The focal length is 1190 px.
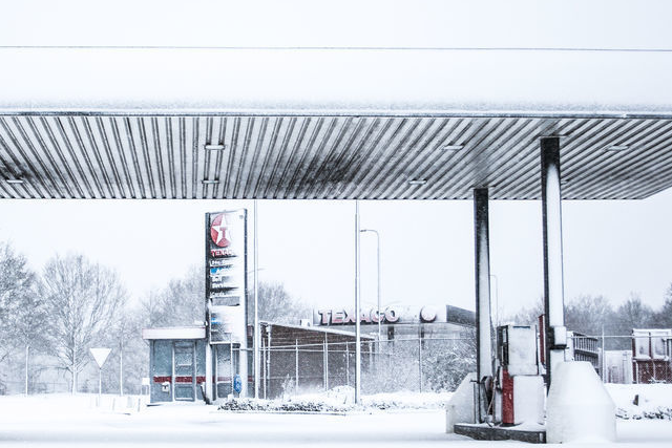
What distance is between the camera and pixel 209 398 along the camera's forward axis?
49158 millimetres

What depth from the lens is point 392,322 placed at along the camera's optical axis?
71414 millimetres

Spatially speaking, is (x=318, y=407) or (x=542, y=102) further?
(x=318, y=407)

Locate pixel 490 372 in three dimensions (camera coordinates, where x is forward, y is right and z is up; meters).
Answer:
(22.89, 2.93, -2.84)

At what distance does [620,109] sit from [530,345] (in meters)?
4.73

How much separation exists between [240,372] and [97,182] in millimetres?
27785

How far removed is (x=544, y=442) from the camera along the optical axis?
1891cm

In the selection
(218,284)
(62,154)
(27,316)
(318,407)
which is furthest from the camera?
(27,316)

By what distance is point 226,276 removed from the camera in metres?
47.1

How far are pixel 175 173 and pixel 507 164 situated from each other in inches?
236

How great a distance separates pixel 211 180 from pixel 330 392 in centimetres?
2819

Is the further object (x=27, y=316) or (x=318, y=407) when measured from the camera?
(x=27, y=316)

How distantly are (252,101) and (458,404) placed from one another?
9500 millimetres

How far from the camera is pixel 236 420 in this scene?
32.7 m

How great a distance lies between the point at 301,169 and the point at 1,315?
4837cm

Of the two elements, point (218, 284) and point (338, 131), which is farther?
point (218, 284)

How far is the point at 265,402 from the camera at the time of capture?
41.6 m

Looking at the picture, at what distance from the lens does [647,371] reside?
50.0m

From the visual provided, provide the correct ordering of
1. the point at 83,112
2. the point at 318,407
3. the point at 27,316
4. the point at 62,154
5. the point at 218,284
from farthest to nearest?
the point at 27,316, the point at 218,284, the point at 318,407, the point at 62,154, the point at 83,112

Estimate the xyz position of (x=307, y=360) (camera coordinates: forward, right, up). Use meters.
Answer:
(61.13, -1.49, -7.02)

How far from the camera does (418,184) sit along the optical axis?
23.7 meters

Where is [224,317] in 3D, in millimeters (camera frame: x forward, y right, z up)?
(47273, -4466, -3738)

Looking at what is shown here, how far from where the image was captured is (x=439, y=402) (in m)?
43.1
